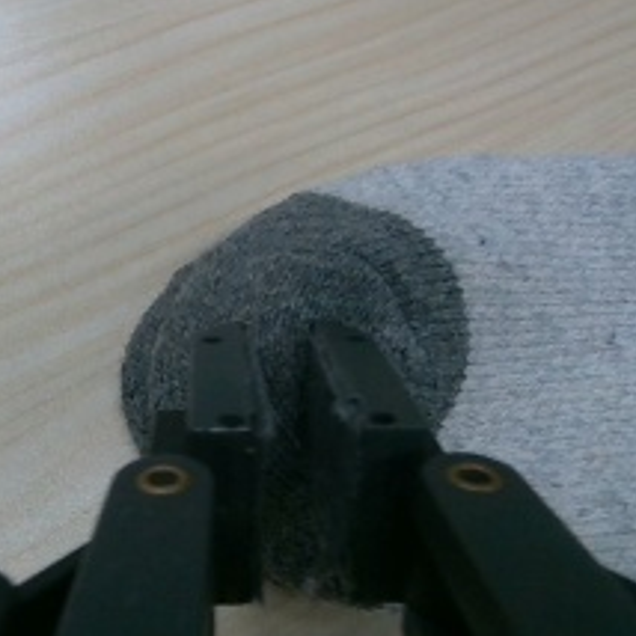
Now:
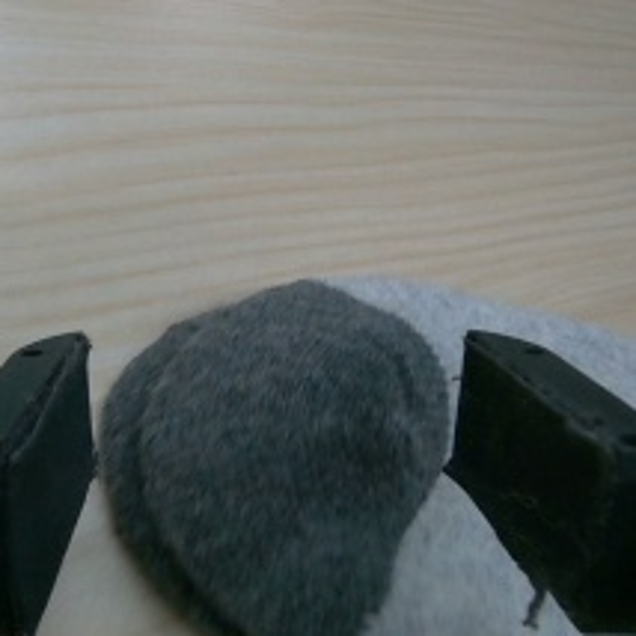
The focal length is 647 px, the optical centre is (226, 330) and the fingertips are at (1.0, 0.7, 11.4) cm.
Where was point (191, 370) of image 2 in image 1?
[181, 324]
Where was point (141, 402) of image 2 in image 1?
[146, 365]
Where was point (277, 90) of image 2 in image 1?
out of view
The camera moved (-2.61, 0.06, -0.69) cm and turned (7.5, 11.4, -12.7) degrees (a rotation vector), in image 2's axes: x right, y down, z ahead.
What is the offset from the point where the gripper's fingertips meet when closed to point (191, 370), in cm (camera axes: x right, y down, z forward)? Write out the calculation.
Match in image 1: (181, 324)
Lens distortion: small
Without the rotation = (181, 324) rotated by (-7.5, -11.4, 12.7) degrees = (41, 385)
Shift in x = 41 − 191 = -150 px
Pixels from centre = 41 − 226 = -185 px
Depth = (focal length × move right − pixels from centre × move ahead) / shift = (647 × (-2.61) − (-185) × (-0.69)) / (-150) = (-1688.67 − 127.65) / (-150) = -1816.32 / (-150) = 12.1 cm
Right of the camera = (x − centre x) × depth / focal length = (191 − 226) × 12.1 / 647 = -0.7 cm
Down from the camera = (y − centre y) × depth / focal length = (370 − 330) × 12.1 / 647 = 0.7 cm
Offset = (right, down, depth) − fingertips = (-0.7, 0.7, 12.1) − (1.0, 0.7, 11.4) = (-1.7, 0.0, 0.7) cm
Between the fingers? maybe
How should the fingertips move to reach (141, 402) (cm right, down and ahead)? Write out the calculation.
Match in image 1: (146, 365)
Lens distortion: small
Without the rotation = (146, 365) rotated by (-7.5, -11.4, 12.7) degrees = (-7, 420)
Shift in x = -7 − 141 = -148 px
Pixels from centre = -7 − 226 = -233 px
Depth = (focal length × move right − pixels from centre × move ahead) / shift = (647 × (-2.61) − (-233) × (-0.69)) / (-148) = (-1688.67 − 160.77) / (-148) = -1849.44 / (-148) = 12.5 cm
Right of the camera = (x − centre x) × depth / focal length = (141 − 226) × 12.5 / 647 = -1.6 cm
Down from the camera = (y − centre y) × depth / focal length = (402 − 330) × 12.5 / 647 = 1.4 cm
Offset = (right, down, depth) − fingertips = (-1.6, 1.4, 12.5) − (1.0, 0.7, 11.4) = (-2.6, 0.7, 1.1) cm
Between the fingers? maybe
